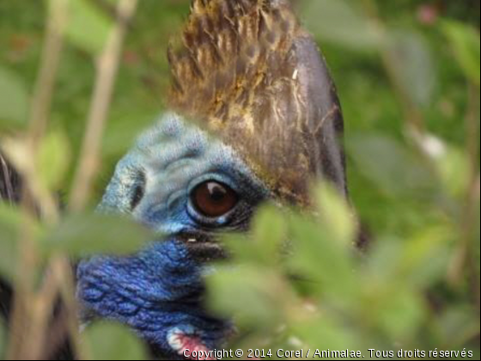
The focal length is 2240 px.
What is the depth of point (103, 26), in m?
0.894
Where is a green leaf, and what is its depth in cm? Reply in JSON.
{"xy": [97, 235], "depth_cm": 87.4}
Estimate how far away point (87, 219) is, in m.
0.877
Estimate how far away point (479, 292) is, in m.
0.951
